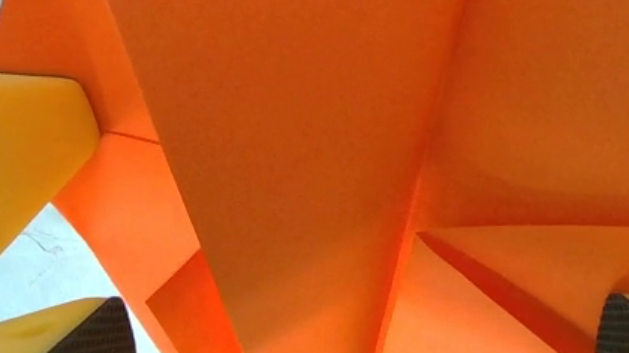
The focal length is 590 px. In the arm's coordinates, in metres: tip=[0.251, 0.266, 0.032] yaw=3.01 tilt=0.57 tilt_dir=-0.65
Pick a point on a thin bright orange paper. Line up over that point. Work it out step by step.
Thin bright orange paper: pixel (430, 9)
Where the gripper would land: (409, 282)
Offset right in the picture ~ 0.006 m
Offset up in the picture ~ 0.049 m
Picture right, in the arm's axes = (cos(yaw), sin(yaw)) = (cos(3.01), sin(3.01)) = (-0.991, 0.131)
Picture up, in the arm's axes = (-sin(yaw), cos(yaw)) = (-0.131, -0.991)
Move = offset right * picture right + offset up * picture up = 0.006 * (-0.991, 0.131) + 0.049 * (-0.131, -0.991) = (-0.012, -0.048) m
Target = tip + move = (0.251, 0.266) + (-0.012, -0.048) = (0.239, 0.218) m
Distance to move = sqrt((-0.012)**2 + (-0.048)**2) = 0.049 m
Lined up before moving (within 0.02 m)? 0.049 >= 0.02, so no
